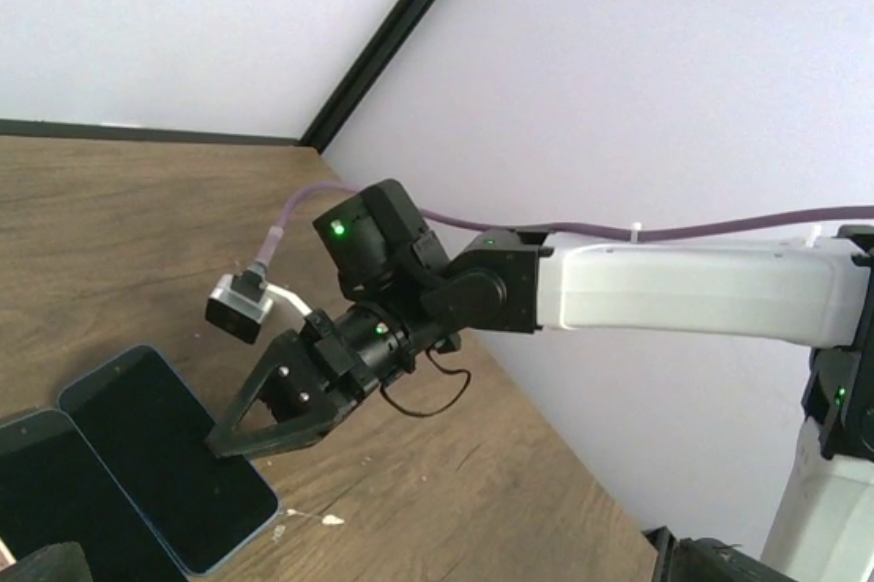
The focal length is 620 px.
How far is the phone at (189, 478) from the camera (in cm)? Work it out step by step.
Actual span ≈ 15.2 cm
Edge pixels: (104, 367), (240, 545)
Span in pixels = √((240 − 104)² + (545 − 367)²) = 224 px
Depth = focal length × actual span ÷ span in pixels = 620 × 15.2 ÷ 224 = 42.1 cm
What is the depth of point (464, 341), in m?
0.791
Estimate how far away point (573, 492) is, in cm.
72.4
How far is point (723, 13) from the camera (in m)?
0.656
